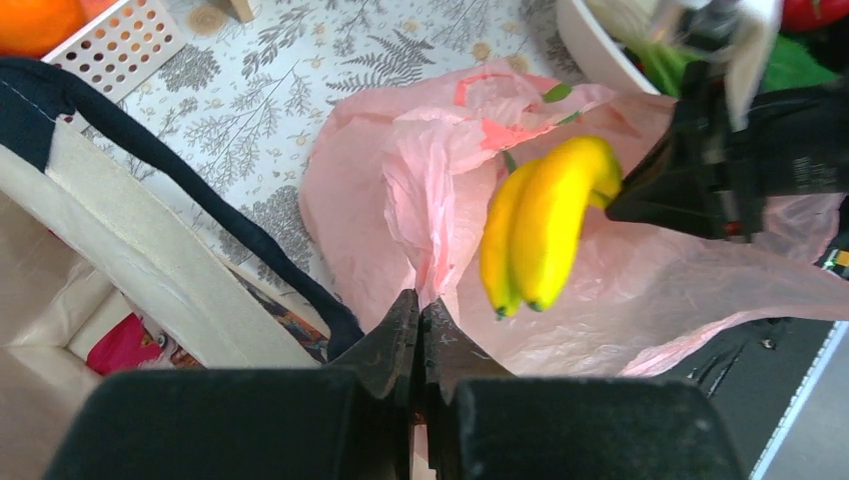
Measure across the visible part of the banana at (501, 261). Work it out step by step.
True size ~ 8.7 cm
Opposite edges: (495, 311), (514, 171)
Size in pixels = sqrt((514 - 495)**2 + (311 - 171)**2) = 141 px
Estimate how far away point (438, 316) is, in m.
0.11
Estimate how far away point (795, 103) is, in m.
0.21
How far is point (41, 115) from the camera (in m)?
0.18
